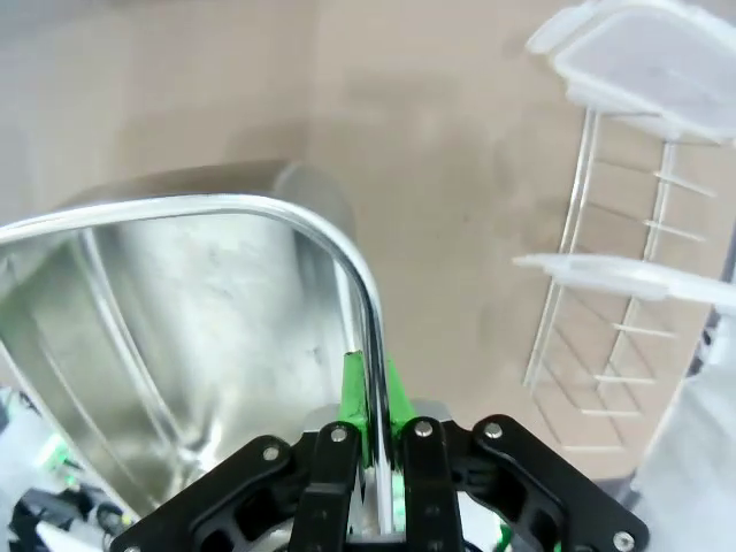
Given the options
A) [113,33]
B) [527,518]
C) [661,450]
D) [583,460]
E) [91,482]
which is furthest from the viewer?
[661,450]

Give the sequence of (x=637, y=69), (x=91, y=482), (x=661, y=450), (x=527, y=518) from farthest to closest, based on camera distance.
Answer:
(x=661, y=450)
(x=91, y=482)
(x=637, y=69)
(x=527, y=518)

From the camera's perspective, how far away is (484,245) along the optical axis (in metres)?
0.343

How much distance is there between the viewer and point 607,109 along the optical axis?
288 millimetres

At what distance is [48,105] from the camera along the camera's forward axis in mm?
308

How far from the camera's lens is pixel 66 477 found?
61.5 centimetres

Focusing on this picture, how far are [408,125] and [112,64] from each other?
0.912ft

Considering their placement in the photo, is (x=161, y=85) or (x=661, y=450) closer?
(x=161, y=85)

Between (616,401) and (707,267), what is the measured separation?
17.7cm

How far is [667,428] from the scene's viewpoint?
1314 mm

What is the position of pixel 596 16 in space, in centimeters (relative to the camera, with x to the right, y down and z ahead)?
(12.3, -14.5, 16.8)

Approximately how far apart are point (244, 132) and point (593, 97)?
28.5cm

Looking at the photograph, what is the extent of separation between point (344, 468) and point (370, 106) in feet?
0.932

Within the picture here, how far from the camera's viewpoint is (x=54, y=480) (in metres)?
0.599

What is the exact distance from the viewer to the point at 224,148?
12.76 inches

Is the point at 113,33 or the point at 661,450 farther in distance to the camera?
the point at 661,450

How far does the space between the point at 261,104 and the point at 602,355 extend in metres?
0.393

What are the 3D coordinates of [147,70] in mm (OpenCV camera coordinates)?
(-193, -189, 299)

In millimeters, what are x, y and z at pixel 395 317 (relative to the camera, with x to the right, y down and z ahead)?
(24, 28, 370)

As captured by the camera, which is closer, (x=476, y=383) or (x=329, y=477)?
(x=329, y=477)

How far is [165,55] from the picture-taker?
0.968 feet

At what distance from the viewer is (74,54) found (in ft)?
0.954

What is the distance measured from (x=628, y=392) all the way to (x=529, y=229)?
22.8 cm
